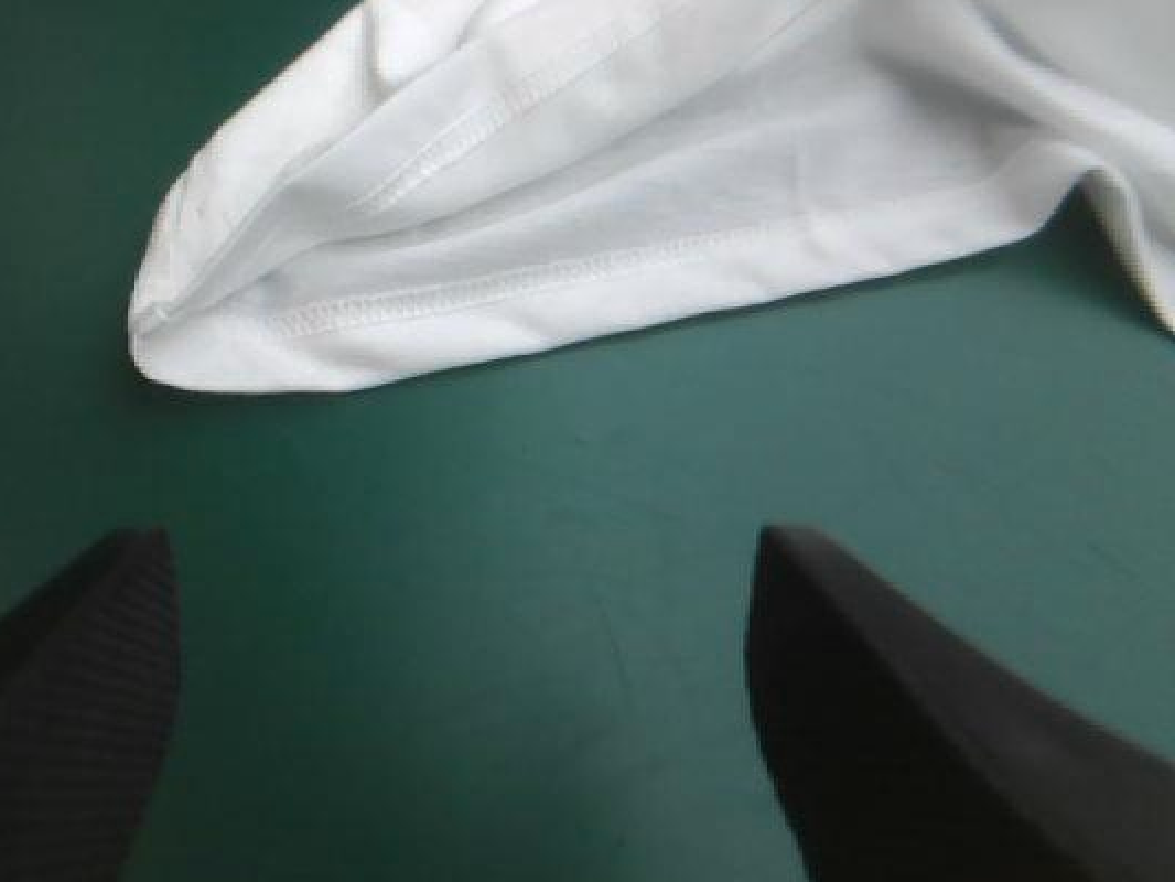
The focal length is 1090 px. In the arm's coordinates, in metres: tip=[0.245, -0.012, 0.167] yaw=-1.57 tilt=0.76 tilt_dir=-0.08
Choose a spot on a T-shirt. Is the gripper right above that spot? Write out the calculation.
T-shirt: at (647, 175)
Going straight down, the gripper lands at: (438, 678)
Error right in the picture: about 0.049 m
Error up in the picture: about 0.106 m
Picture right, in the arm's axes = (cos(yaw), sin(yaw)) = (cos(-1.57), sin(-1.57)) = (0.001, -1.000)
Picture up, in the arm's axes = (-sin(yaw), cos(yaw)) = (1.000, 0.001)
Move = error right * picture right + error up * picture up = 0.049 * (0.001, -1.000) + 0.106 * (1.000, 0.001) = (0.106, -0.049) m
Goal = tip + move = (0.245, -0.012) + (0.106, -0.049) = (0.351, -0.061) m
Distance to move = sqrt(0.106^2 + (-0.049)^2) = 0.117 m
Lined up (within 0.02 m)? 0.117 >= 0.02, so no
